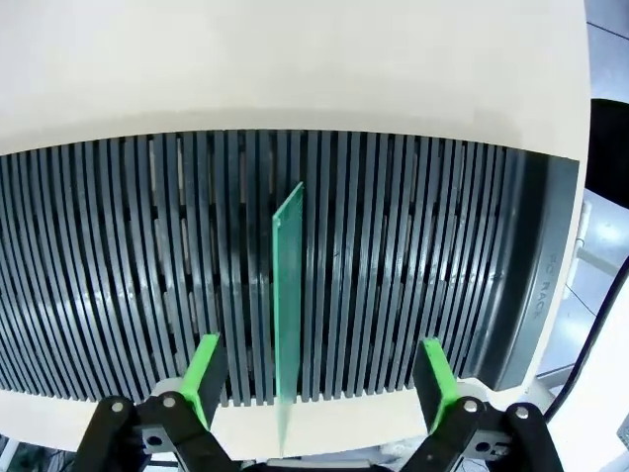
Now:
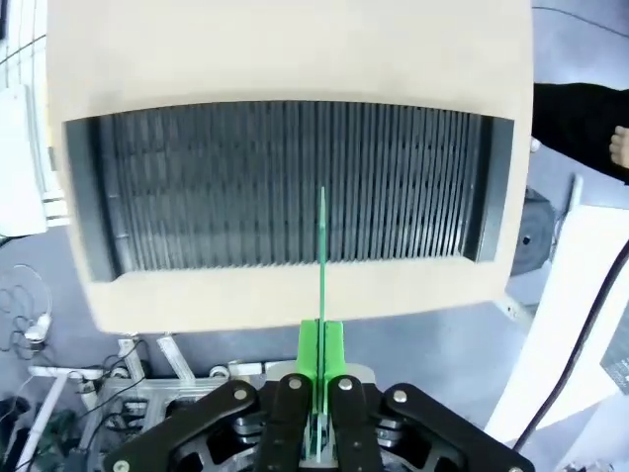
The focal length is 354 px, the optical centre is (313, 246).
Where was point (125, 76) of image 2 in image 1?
out of view
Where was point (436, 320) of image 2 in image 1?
hidden
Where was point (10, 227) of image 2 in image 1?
out of view
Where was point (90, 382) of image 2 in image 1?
hidden
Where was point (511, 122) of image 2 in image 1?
[575, 164]
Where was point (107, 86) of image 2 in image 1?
out of view
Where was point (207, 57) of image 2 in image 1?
[51, 67]
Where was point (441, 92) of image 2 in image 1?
[457, 108]
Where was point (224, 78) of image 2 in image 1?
[72, 99]
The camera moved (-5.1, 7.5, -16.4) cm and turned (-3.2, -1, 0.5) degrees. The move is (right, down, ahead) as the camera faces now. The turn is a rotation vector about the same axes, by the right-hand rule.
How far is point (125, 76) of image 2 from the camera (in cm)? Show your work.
Same point in image 1: out of view, so can't triangulate
Depth by eye ≈ 30.6 cm
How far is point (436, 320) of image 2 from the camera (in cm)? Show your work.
Same point in image 1: hidden, so can't triangulate
Depth by eye ≈ 163.8 cm
